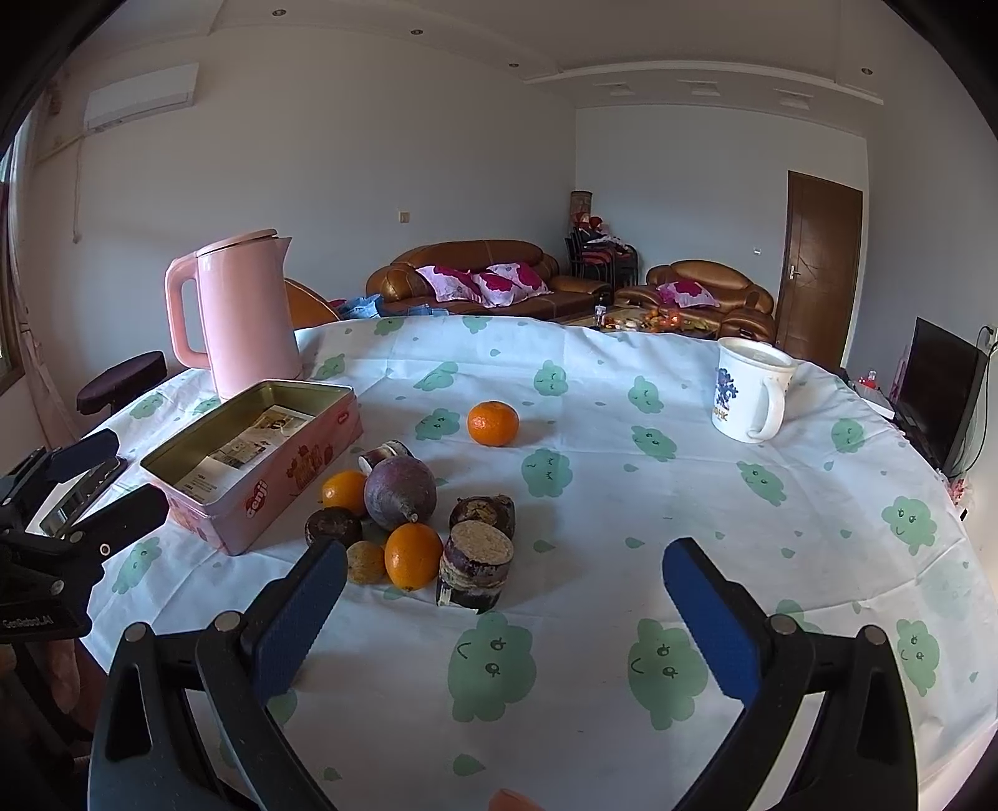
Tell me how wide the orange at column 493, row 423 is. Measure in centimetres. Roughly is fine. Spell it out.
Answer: Five centimetres
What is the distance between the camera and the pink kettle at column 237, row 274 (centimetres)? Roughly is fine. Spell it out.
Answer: Thirty-six centimetres
